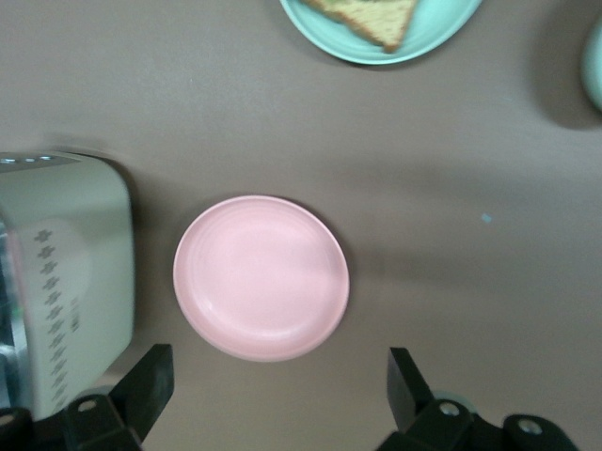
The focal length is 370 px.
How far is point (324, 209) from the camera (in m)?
0.41
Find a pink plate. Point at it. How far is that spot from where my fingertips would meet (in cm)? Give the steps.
Where the fingertips would meet: pixel (281, 367), depth: about 16.4 cm
Pink plate: pixel (261, 274), depth: about 43.0 cm
Forward = object depth - fingertip depth = 43.0 - 16.4 = 26.6 cm
Right of the fingertips: about -3.9 cm
Down from the fingertips: about -0.9 cm
Total distance = sqrt(forward^2 + right^2 + down^2) = sqrt(26.6^2 + (-3.9)^2 + (-0.9)^2) = 26.9 cm
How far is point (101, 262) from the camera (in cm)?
36.7
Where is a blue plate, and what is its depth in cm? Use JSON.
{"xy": [437, 19], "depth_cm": 33.9}
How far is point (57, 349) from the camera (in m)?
0.31
